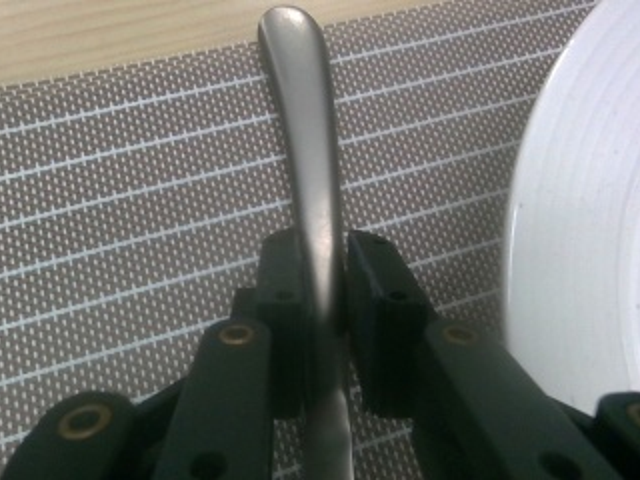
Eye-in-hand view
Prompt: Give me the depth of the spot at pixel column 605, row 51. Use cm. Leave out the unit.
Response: 9.8

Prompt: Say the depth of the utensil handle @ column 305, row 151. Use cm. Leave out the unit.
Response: 10.2

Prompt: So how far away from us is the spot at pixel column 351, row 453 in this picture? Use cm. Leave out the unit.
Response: 8.8

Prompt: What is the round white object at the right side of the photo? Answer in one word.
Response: Plate

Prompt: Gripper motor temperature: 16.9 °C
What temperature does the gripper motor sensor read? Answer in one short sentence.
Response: The gripper motor temperature reads 16.9 °C.

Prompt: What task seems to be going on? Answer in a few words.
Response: Picking up or placing cutlery

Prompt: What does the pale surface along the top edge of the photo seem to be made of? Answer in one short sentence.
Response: It seems to be made of wood.

